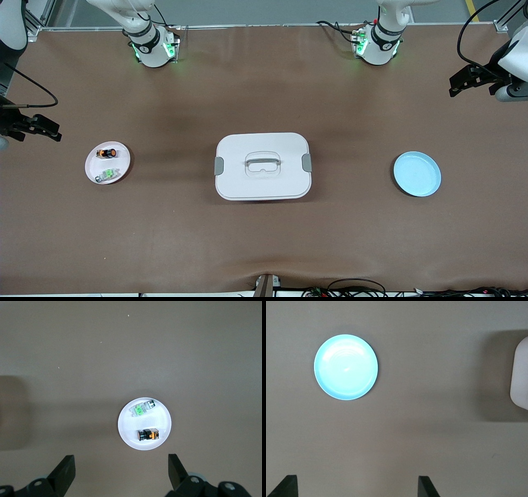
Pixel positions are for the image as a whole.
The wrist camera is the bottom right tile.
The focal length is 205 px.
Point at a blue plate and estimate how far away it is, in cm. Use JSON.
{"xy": [347, 366], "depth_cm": 59.8}
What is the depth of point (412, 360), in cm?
58.7
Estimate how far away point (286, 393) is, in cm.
63.5
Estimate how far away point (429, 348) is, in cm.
57.7
